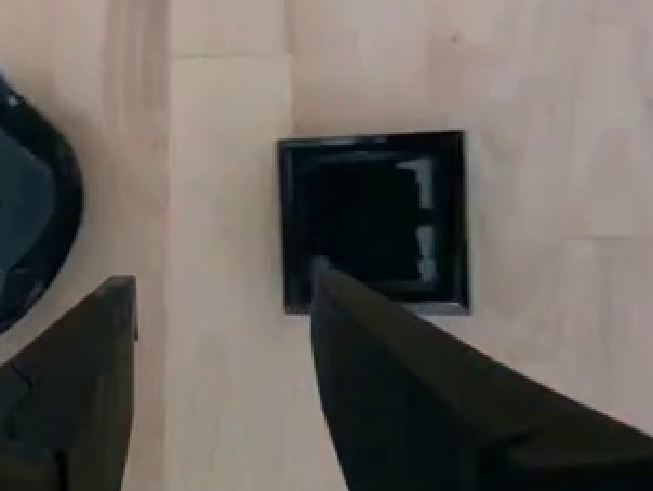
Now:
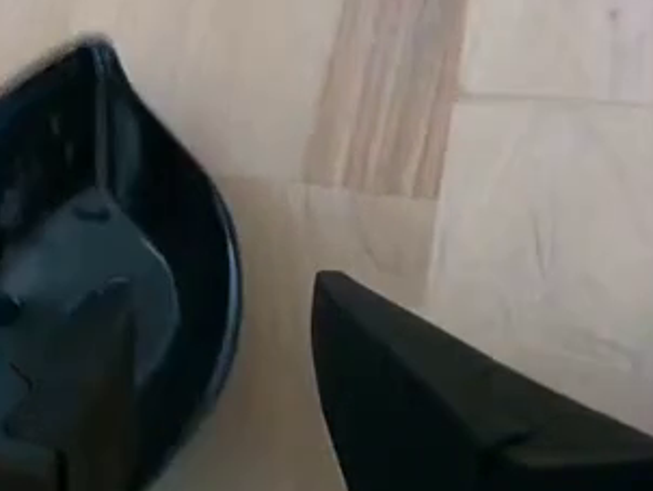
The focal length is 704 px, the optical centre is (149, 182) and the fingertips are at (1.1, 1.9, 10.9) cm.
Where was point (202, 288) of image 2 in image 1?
[65, 181]
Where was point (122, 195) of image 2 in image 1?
[11, 133]
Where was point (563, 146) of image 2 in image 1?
[217, 78]
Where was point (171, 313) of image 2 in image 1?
[50, 193]
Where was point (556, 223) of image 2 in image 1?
[218, 118]
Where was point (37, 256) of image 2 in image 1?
out of view
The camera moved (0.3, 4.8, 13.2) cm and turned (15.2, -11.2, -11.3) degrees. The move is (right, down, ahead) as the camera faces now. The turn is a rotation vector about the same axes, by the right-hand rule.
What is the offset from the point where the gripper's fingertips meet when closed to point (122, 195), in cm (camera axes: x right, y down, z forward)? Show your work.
In image 1: (11, 133)
Lens distortion: small
With the camera's turn undone = (11, 133) rotated by (-15.2, 11.2, 11.3) degrees = (143, 308)
Disparity in y = 308 - 195 = 113 px
Pixels from centre = 308 - 182 = 126 px
Depth = (focal length * move down - pixels from centre * move ahead) / disparity = (704 * 4.8 - 126 * 13.2) / 113 = (3379.2 - 1663.2) / 113 = 1716 / 113 = 15.2 cm
Right of the camera = (x - centre x) * depth / focal length = (122 - 149) * 15.2 / 704 = -0.6 cm
Down from the camera = (y - centre y) * depth / focal length = (195 - 182) * 15.2 / 704 = 0.3 cm
From the fingertips = (right, down, depth) - fingertips = (-0.6, 0.3, 15.2) - (1.1, 1.9, 10.9) = (-1.7, -1.6, 4.3) cm
Would closing now pinch that exact spot? no
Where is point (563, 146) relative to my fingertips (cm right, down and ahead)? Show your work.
In image 1: (217, 78)
Lens distortion: small
With the camera's turn undone = (217, 78) rotated by (-15.2, 11.2, 11.3) degrees = (361, 295)
Disparity in x = 361 - 563 = -202 px
Pixels from centre = 361 - 149 = 212 px
Depth = (focal length * move right - pixels from centre * move ahead) / disparity = (704 * 0.3 - 212 * 13.2) / (-202) = (211.2 - 2798.4) / (-202) = -2587.2 / (-202) = 12.8 cm
Right of the camera = (x - centre x) * depth / focal length = (563 - 149) * 12.8 / 704 = 7.5 cm
Down from the camera = (y - centre y) * depth / focal length = (146 - 182) * 12.8 / 704 = -0.7 cm
From the fingertips = (right, down, depth) - fingertips = (7.5, -0.7, 12.8) - (1.1, 1.9, 10.9) = (6.4, -2.6, 1.9) cm
Would closing now pinch that exact spot? no
